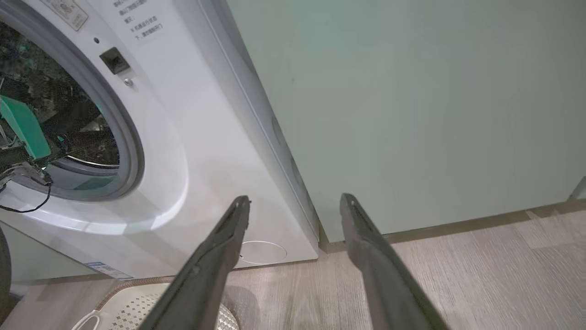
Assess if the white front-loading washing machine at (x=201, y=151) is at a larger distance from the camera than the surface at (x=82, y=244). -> no
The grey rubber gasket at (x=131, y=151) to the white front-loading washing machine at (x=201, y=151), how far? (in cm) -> 11.3 centimeters
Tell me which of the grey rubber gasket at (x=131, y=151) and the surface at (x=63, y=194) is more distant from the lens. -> the surface at (x=63, y=194)
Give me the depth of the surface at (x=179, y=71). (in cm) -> 21.0 centimeters
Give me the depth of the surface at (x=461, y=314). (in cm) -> 36.0 centimeters
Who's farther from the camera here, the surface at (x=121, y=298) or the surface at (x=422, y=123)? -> the surface at (x=121, y=298)
